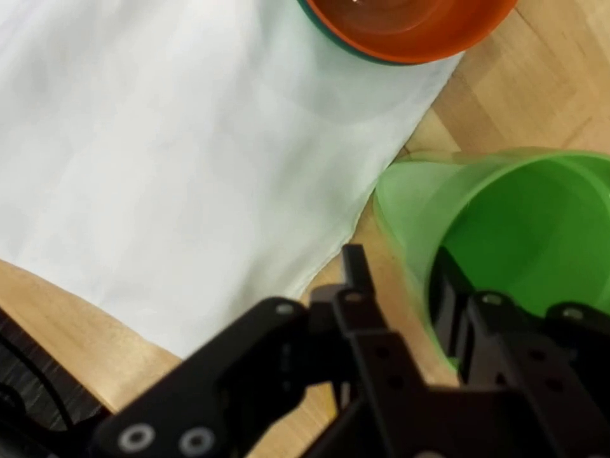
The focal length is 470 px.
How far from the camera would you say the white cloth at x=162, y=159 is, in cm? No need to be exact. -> 28
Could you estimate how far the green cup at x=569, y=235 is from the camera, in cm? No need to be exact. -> 20
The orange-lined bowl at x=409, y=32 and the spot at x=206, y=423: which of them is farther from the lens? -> orange-lined bowl at x=409, y=32
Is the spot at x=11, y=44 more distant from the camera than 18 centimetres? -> yes
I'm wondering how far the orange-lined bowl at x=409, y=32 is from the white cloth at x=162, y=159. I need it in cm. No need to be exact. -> 16
